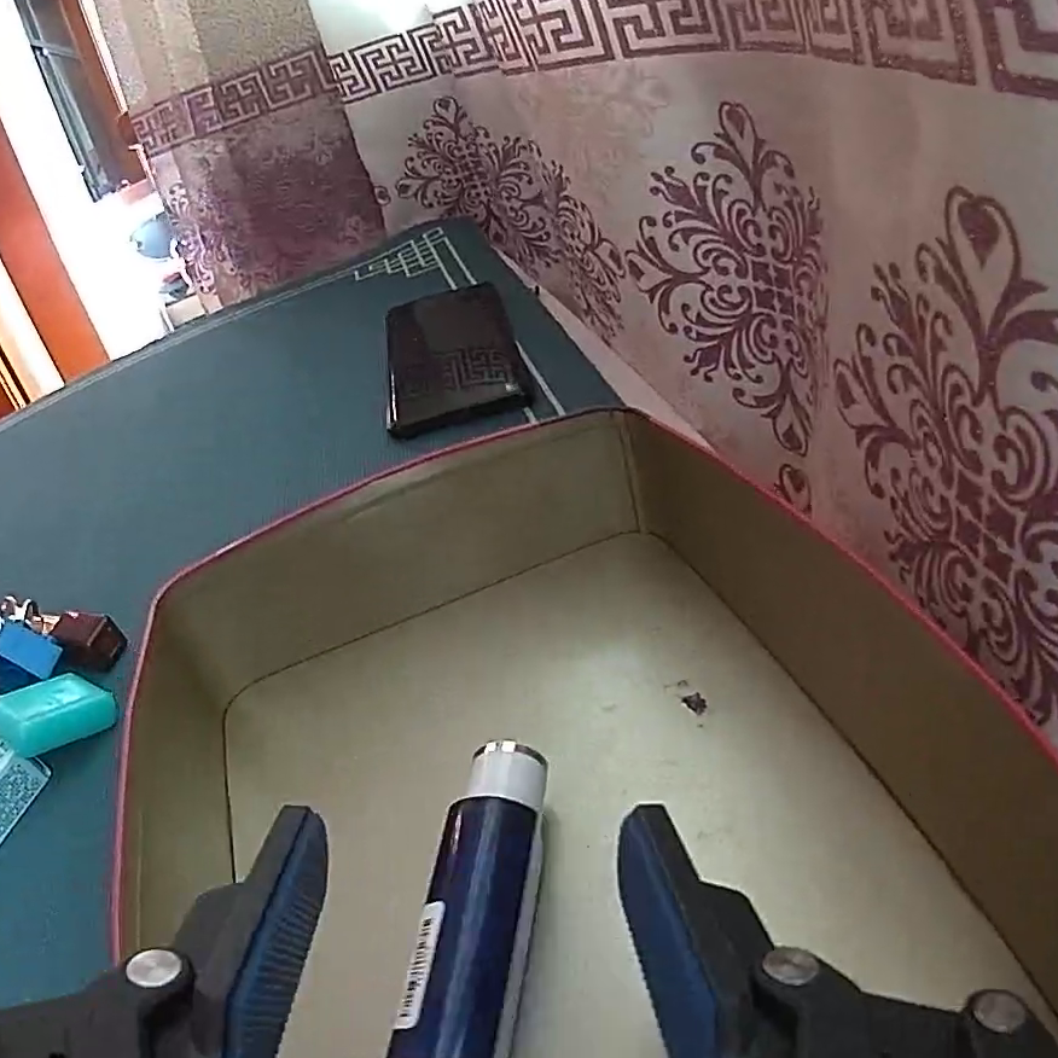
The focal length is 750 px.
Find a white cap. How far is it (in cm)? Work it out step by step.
Position in the image: (500, 767)
Edge pixels: (471, 764), (545, 780)
Apparent span = √((545 - 471)² + (780 - 764)²) = 76 px
True span ≈ 1.8 cm
Distance = focal length · true span / apparent span = 750 · 1.8 / 76 = 17.8 cm
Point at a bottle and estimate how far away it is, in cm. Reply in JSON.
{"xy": [454, 1023], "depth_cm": 13.3}
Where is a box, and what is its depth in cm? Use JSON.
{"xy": [333, 641], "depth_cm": 26.2}
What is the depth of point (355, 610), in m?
0.258
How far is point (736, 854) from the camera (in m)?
0.173
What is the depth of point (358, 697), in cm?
24.5
